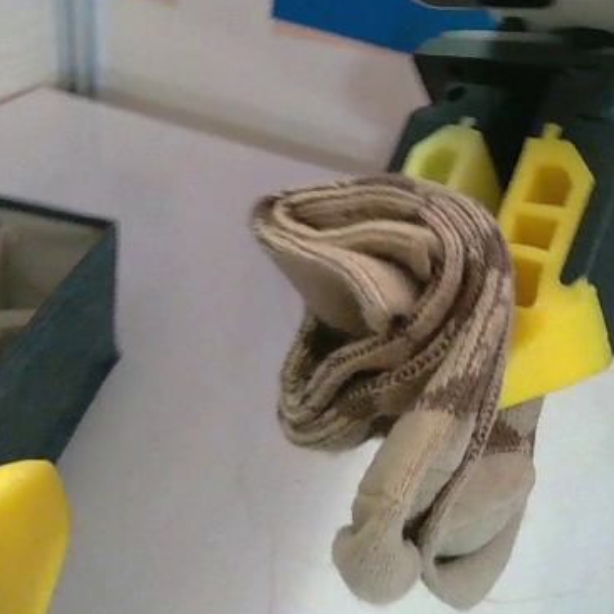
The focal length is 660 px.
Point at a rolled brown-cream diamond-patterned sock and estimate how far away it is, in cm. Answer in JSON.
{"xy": [396, 354], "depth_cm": 11.5}
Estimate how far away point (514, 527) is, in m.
0.157
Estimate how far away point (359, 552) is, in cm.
10.4
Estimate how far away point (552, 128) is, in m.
0.156
